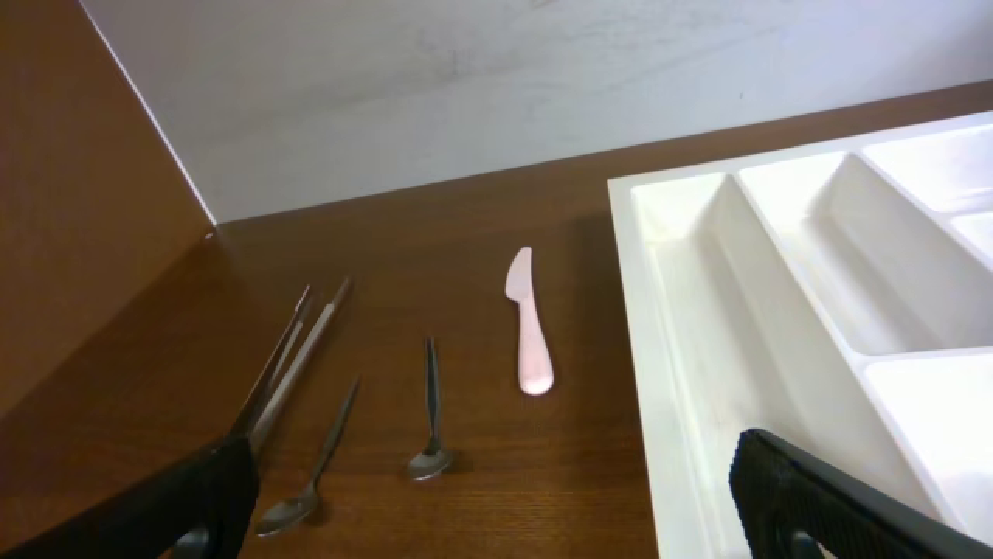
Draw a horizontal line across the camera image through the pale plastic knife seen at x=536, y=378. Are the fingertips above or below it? Below.
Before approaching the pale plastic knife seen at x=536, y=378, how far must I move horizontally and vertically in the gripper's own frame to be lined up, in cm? Right by 2.4 cm; down by 12.1 cm.
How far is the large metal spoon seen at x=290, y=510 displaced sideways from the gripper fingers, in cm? Left by 11.6 cm.
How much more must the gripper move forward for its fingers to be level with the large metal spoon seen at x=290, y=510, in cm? 12.6 cm.
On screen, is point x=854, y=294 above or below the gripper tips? Above.
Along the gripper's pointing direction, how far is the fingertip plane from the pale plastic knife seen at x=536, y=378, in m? 0.185 m.
